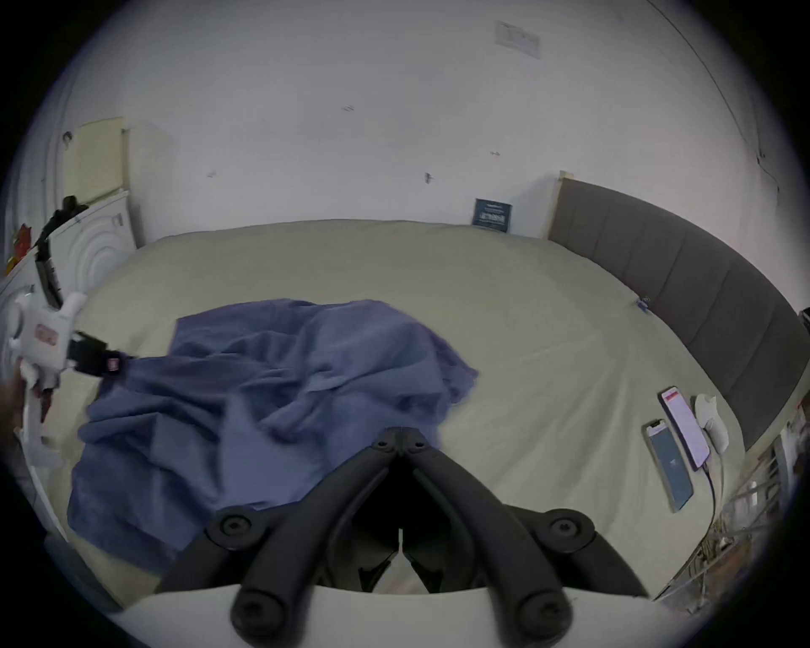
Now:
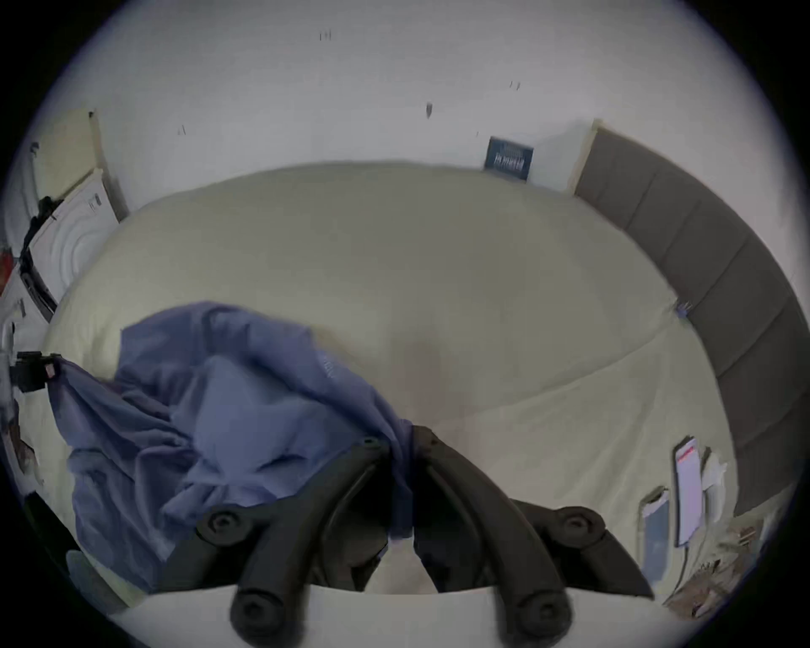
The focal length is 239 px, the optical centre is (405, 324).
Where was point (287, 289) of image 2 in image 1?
[333, 296]
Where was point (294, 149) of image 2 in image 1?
[313, 201]
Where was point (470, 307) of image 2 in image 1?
[473, 309]
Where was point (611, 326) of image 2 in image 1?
[582, 321]
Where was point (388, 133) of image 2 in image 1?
[393, 194]
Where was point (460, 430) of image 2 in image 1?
[482, 376]
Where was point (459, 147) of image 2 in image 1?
[450, 207]
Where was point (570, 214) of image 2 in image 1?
[544, 255]
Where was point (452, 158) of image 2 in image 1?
[445, 216]
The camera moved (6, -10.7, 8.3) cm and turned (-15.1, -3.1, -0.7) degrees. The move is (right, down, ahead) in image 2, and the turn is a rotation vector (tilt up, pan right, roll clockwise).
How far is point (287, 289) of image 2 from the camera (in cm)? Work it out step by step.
In image 1: (333, 296)
Lens distortion: too large to triangulate
Depth: about 30.5 cm
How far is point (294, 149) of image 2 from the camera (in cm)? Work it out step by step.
In image 1: (313, 201)
Lens distortion: too large to triangulate
Depth: about 62.2 cm
